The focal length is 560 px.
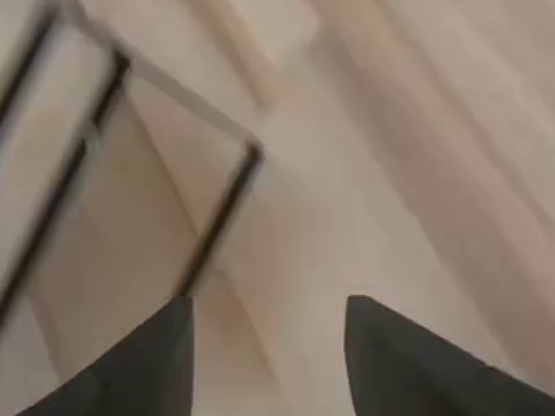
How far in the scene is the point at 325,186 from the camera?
0.326m

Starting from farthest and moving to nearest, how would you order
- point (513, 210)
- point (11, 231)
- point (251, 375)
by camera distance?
point (251, 375) → point (513, 210) → point (11, 231)

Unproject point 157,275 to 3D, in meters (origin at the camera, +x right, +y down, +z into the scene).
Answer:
(-0.078, 0.043, 0.350)

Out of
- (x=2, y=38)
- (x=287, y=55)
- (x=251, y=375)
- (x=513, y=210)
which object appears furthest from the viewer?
(x=287, y=55)

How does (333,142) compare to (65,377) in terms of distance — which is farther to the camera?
(65,377)

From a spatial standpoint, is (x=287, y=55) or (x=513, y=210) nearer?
(x=513, y=210)

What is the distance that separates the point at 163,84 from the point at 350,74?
0.130m

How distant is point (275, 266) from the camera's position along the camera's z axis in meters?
0.325

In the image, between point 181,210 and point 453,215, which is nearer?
point 453,215

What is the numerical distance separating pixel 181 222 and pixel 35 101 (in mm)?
149

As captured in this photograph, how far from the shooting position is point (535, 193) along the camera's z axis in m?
0.291

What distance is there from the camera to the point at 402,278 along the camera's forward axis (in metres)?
0.302

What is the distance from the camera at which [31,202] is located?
208mm

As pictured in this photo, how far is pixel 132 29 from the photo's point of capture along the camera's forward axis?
39.9 cm

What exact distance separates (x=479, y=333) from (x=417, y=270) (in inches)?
1.69

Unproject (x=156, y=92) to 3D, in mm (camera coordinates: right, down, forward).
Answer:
(-85, -80, 380)

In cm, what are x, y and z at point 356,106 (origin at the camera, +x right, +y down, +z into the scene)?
(4.5, -5.9, 33.1)

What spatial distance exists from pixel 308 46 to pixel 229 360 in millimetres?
198

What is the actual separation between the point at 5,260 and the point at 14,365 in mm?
206

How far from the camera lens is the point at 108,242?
0.367m

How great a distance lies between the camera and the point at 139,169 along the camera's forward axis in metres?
0.372

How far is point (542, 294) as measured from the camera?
0.280 m

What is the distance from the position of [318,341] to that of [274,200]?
0.087m
